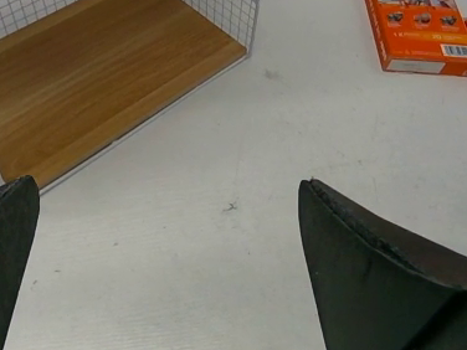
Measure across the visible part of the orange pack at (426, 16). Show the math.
Real size ~ 10.9 cm
Opposite edges: (372, 30), (458, 8)
Apparent size = sqrt((458 - 372)**2 + (30 - 8)**2) = 89 px
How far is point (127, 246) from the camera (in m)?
0.417
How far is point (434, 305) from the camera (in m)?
0.068
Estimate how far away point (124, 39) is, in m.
0.545
